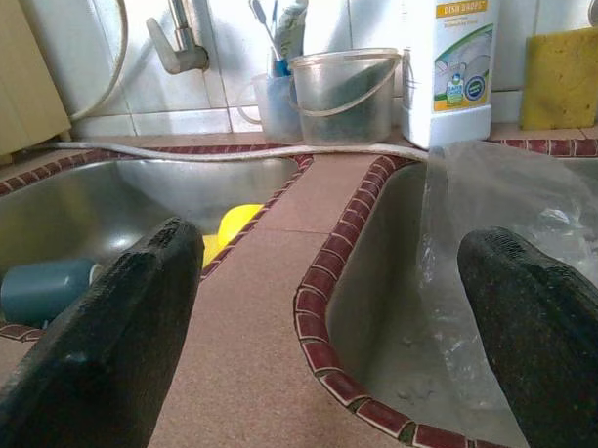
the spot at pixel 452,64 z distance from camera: 35 cm.
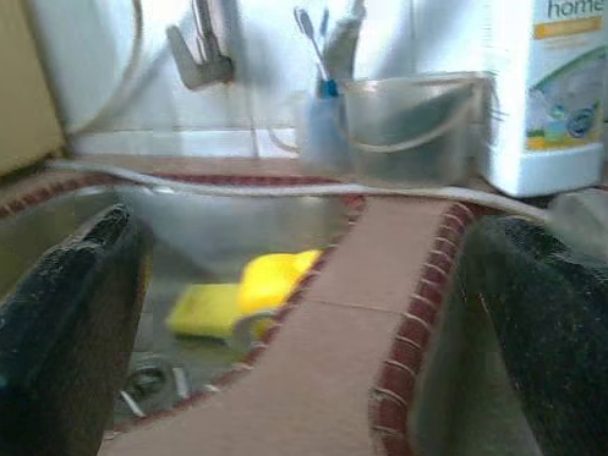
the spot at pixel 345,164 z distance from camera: 48 cm.
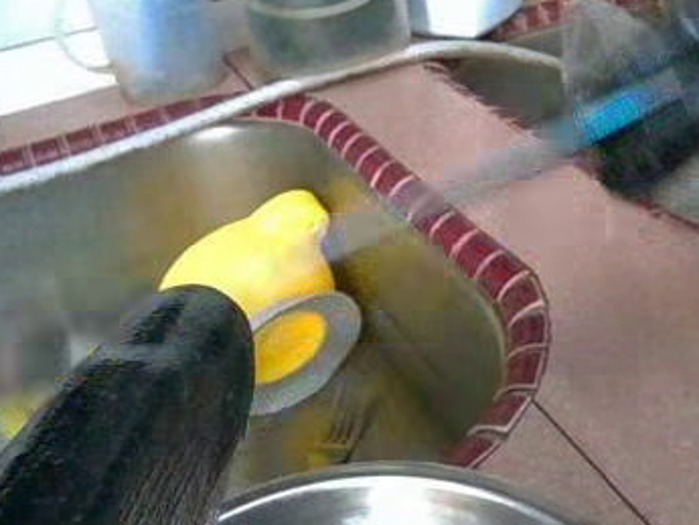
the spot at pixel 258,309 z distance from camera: 44 cm.
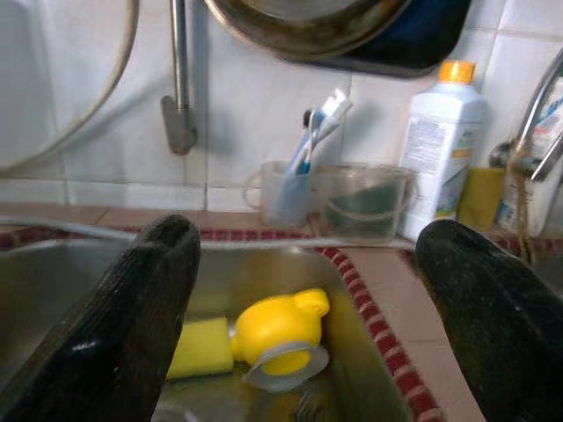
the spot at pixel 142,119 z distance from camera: 45 cm.
